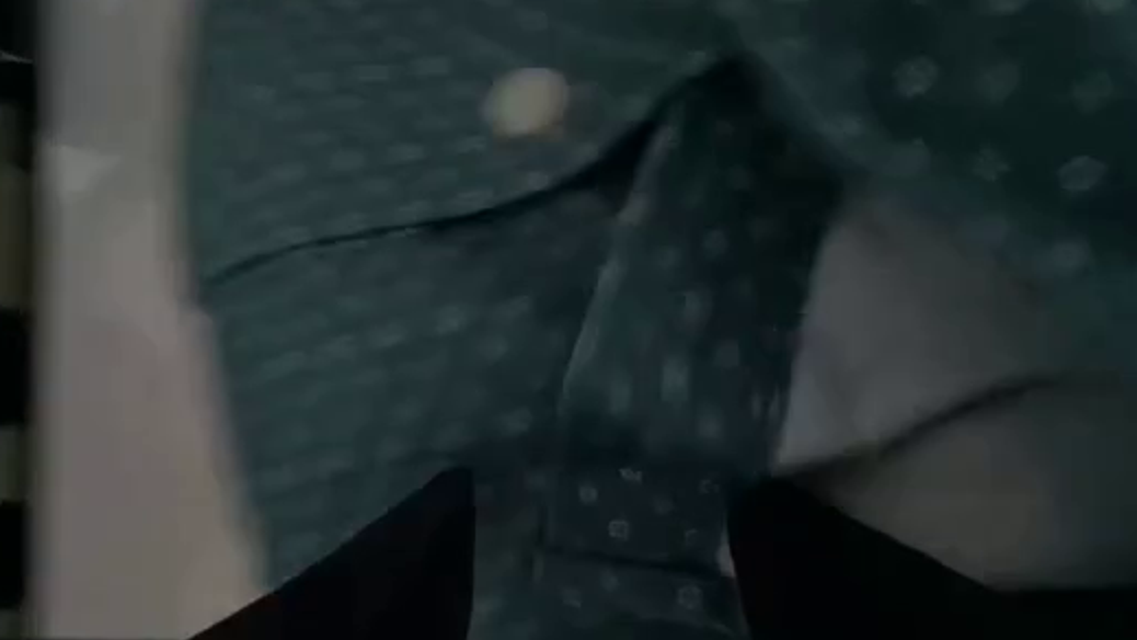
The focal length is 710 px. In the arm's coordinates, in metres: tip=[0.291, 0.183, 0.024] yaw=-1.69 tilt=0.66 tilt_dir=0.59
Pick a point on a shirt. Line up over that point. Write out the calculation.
Shirt: at (649, 474)
Spot straight below the gripper: (614, 497)
Error right in the image ≈ 0.006 m
Error up in the image ≈ 0.004 m
Image right, in the arm's axes = (cos(yaw), sin(yaw)) = (cos(-1.69), sin(-1.69)) = (-0.119, -0.993)
Image up, in the arm's axes = (-sin(yaw), cos(yaw)) = (0.993, -0.119)
Move = error right × image right + error up × image up = 0.006 × (-0.119, -0.993) + 0.004 × (0.993, -0.119) = (0.003, -0.006) m
Target = tip + move = (0.291, 0.183) + (0.003, -0.006) = (0.294, 0.177) m
Length of the move = √(0.003² + (-0.006)²) = 0.007 m
Lined up already (within 0.02 m)? 0.007 < 0.02, so yes
